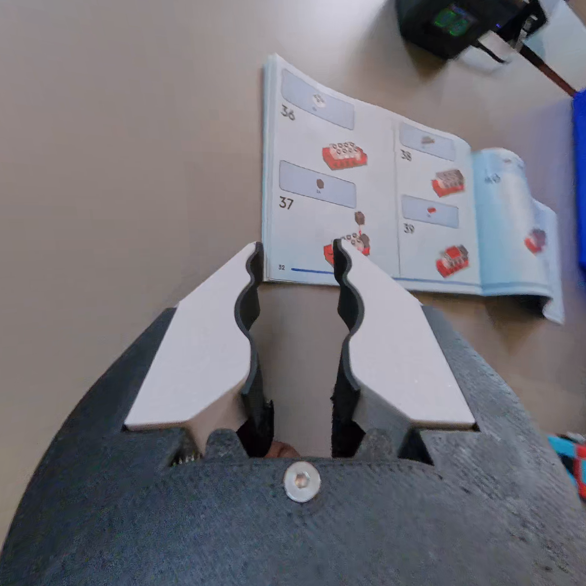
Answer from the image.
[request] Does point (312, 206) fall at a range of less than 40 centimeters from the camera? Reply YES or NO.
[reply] YES
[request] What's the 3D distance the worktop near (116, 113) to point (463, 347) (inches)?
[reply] My estimate is 6.3 inches.
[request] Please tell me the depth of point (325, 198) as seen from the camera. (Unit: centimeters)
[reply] Roughly 17.7 centimeters from the viewpoint.
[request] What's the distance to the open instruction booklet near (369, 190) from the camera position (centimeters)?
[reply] About 19.5 centimeters from the camera.
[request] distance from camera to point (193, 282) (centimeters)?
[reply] Close to 13.8 centimeters.
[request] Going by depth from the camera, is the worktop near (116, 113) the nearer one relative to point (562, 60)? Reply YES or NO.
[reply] YES
